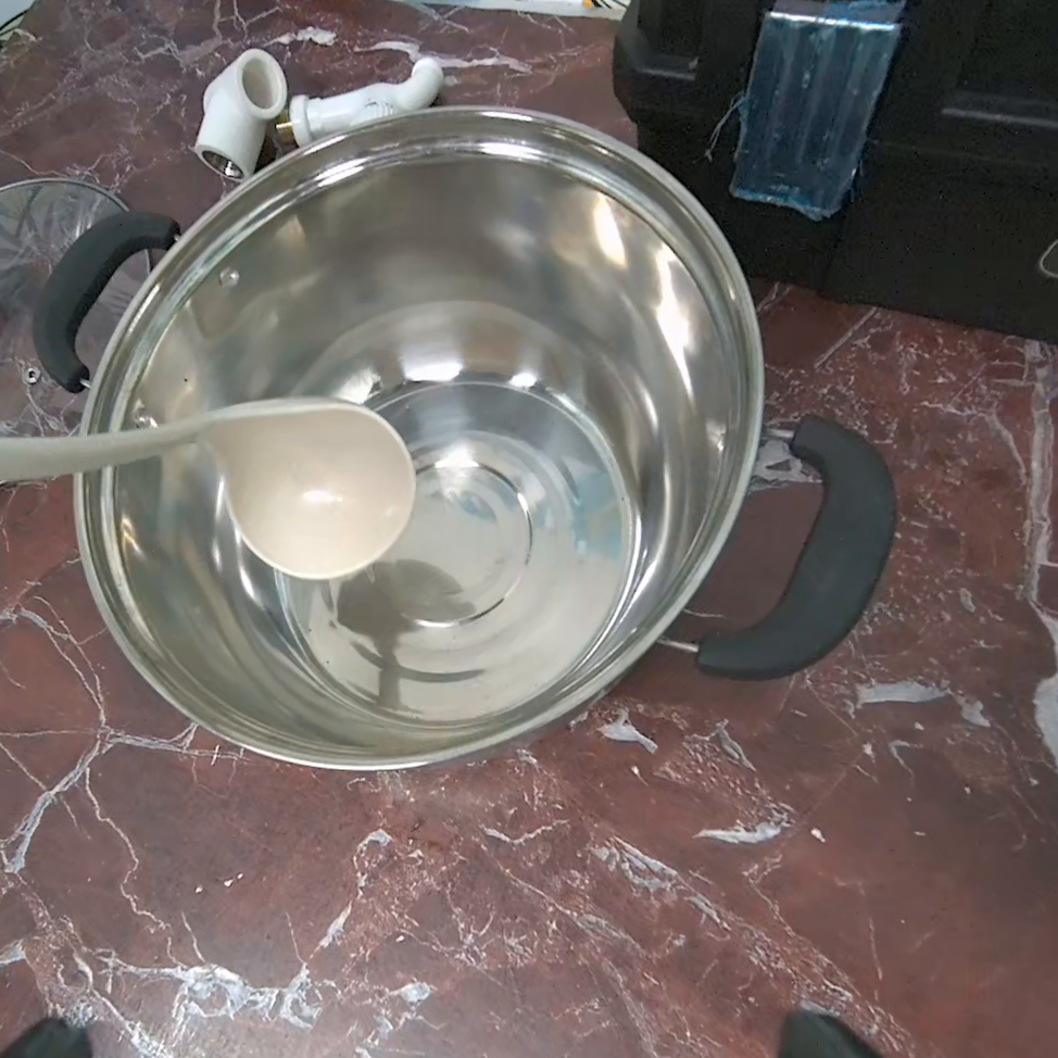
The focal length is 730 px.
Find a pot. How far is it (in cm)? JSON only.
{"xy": [467, 272], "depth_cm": 34.2}
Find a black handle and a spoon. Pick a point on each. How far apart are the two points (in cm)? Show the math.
Black handle: at (807, 625), depth ≈ 21.0 cm
Spoon: at (315, 462), depth ≈ 31.7 cm
Difference in the image plane ≈ 17.0 cm
Depth difference = 31.7 - 21.0 = 10.7 cm
Total distance = √(difference in the image plane² + depth difference²) = √(17.0² + 10.7²) = 20.1 cm
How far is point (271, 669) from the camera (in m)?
0.336
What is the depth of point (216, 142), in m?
0.463
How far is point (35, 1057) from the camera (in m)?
0.085
